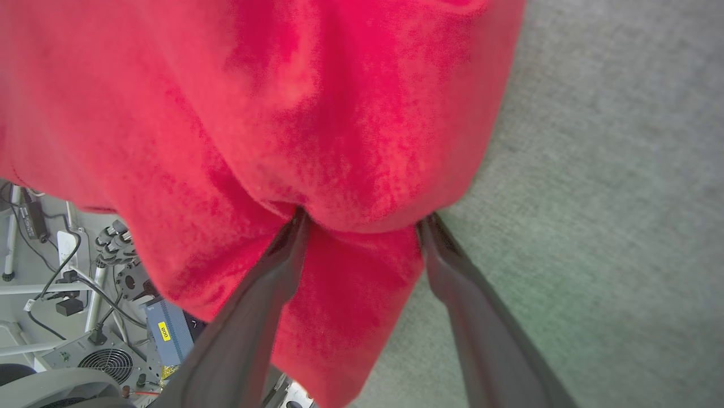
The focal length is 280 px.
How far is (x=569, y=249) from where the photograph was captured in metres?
0.07

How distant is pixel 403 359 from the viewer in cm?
10.3

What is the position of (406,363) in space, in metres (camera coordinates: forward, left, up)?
(0.103, -0.018, -0.062)

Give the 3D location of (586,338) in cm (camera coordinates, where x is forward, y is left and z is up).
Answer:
(7.6, -6.6, -4.0)

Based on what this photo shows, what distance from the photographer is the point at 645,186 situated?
0.205ft

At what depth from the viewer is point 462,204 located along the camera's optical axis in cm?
8.1

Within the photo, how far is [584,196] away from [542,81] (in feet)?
0.10

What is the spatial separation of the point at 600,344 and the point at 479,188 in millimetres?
58

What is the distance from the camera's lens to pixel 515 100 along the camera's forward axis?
6.8 cm

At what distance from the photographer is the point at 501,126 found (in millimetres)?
71

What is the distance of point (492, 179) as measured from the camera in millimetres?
74

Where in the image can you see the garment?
(283, 114)

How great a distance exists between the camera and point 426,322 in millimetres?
95
